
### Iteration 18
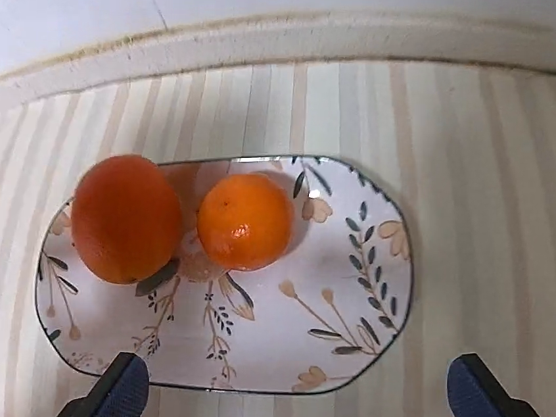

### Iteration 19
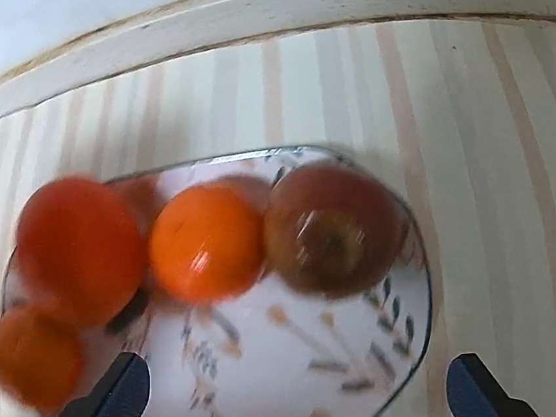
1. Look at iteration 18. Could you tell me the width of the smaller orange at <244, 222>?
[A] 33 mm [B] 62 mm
B
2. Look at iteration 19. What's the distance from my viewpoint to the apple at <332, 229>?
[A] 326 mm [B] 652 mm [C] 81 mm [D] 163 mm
D
